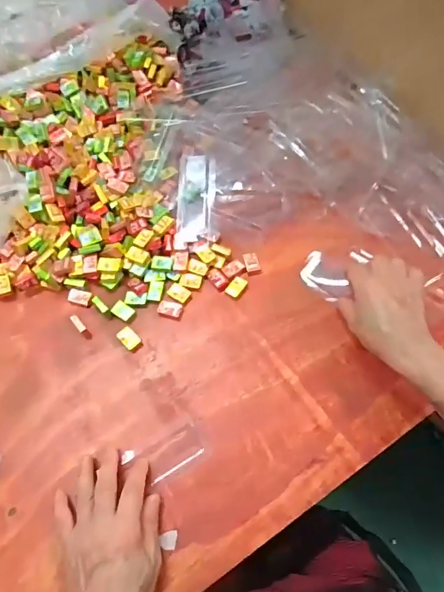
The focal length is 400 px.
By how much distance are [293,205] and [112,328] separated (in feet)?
0.90

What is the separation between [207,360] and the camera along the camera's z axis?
1.438 feet

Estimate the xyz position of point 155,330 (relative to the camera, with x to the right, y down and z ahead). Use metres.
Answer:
(-0.077, 0.040, 0.458)

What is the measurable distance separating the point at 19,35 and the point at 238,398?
566 millimetres

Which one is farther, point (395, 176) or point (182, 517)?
point (395, 176)

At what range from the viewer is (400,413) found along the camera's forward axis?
400 mm

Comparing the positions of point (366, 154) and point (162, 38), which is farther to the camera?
point (162, 38)

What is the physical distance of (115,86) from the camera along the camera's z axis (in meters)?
0.61

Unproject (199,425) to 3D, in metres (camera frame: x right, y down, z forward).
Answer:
(-0.023, 0.131, 0.404)

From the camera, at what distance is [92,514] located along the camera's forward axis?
34.6cm

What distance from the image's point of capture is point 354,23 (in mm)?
573

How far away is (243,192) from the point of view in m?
0.53

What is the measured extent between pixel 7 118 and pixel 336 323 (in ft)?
1.68

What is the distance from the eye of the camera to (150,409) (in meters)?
0.41

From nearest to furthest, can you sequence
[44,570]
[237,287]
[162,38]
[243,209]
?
[44,570] → [237,287] → [243,209] → [162,38]

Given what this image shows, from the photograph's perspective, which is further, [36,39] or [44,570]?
[36,39]

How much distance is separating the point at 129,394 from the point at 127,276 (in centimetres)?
14.7

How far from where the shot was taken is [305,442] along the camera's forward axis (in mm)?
393

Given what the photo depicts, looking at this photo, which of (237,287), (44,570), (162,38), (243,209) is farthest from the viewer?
(162,38)

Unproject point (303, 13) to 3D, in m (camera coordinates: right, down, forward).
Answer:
(0.121, -0.419, 0.595)

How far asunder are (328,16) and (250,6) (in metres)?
0.14

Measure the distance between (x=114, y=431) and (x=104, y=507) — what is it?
2.97 inches

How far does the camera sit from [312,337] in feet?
1.43
